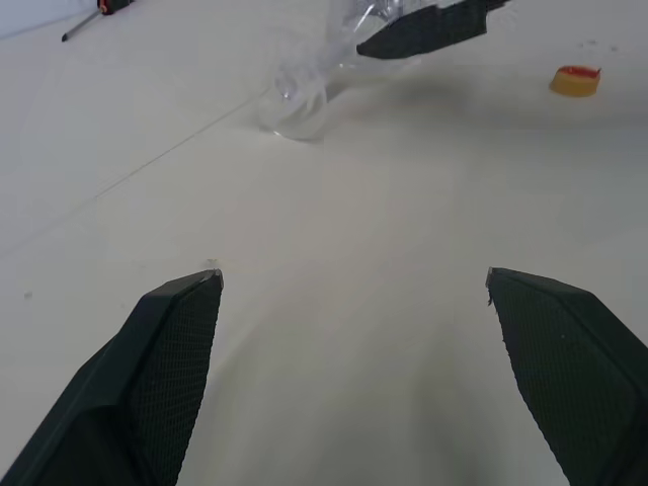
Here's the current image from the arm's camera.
Which is farther out, pixel (615,323) or the cap @ (575,81)?
(A) pixel (615,323)
(B) the cap @ (575,81)
=> (B) the cap @ (575,81)
Determine whether pixel (494,299) is located at a distance greater than 4 centimeters from the camera.
(A) Yes
(B) No
=> (A) Yes
Which is more close to camera, pixel (426,465) or pixel (513,294)?
(A) pixel (426,465)
(B) pixel (513,294)
=> (B) pixel (513,294)
What distance is pixel (411,20) from the camera at?
(A) 213.3 centimeters
(B) 101.2 centimeters
(C) 22.8 centimeters
(D) 48.0 centimeters
=> (C) 22.8 centimeters
Please tell me the depth of pixel (175,338) as seen from the camera.
(A) 7.2 centimeters
(B) 58.7 centimeters
(C) 29.2 centimeters
(D) 14.5 centimeters
=> (A) 7.2 centimeters
Give the depth of pixel (335,129) relative to the camera.
(A) 61.0 centimeters
(B) 28.6 centimeters
(C) 13.4 centimeters
(D) 130.3 centimeters
=> (B) 28.6 centimeters
